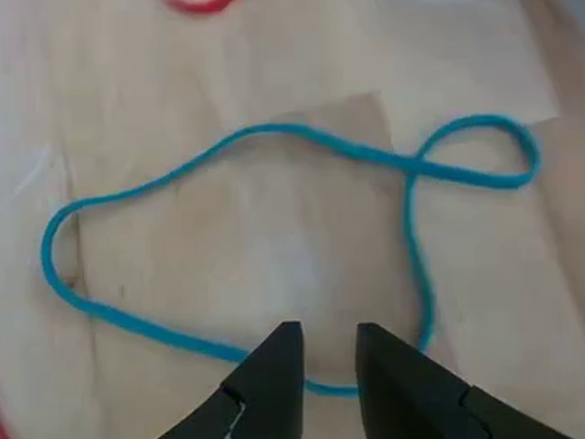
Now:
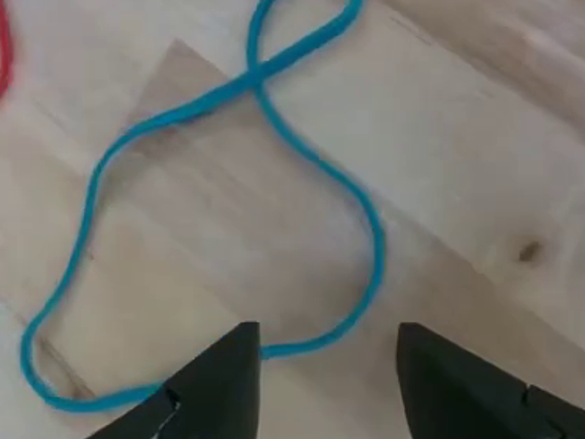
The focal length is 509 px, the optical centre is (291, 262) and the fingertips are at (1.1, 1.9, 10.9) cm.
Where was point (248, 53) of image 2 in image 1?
[422, 147]
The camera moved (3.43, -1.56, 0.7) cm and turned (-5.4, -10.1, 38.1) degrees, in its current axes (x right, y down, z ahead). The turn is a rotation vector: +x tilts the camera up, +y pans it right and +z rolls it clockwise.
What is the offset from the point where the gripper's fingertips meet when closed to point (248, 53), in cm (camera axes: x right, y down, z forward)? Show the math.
In image 1: (422, 147)
Lens distortion: small
Without the rotation = (422, 147) rotated by (5.4, 10.1, -38.1) degrees = (396, 0)
Shift in x = 396 - 248 = 148 px
Pixels from centre = 396 - 291 = 105 px
Depth = (focal length * move right - pixels from centre * move ahead) / shift = (509 * 3.43 - 105 * 0.7) / 148 = (1745.87 - 73.5) / 148 = 1672.37 / 148 = 11.3 cm
Right of the camera = (x - centre x) * depth / focal length = (248 - 291) * 11.3 / 509 = -1.0 cm
Down from the camera = (y - centre y) * depth / focal length = (53 - 262) * 11.3 / 509 = -4.6 cm
Offset = (right, down, depth) - fingertips = (-1.0, -4.6, 11.3) - (1.1, 1.9, 10.9) = (-2.1, -6.5, 0.4) cm
Would closing now pinch that exact spot? no
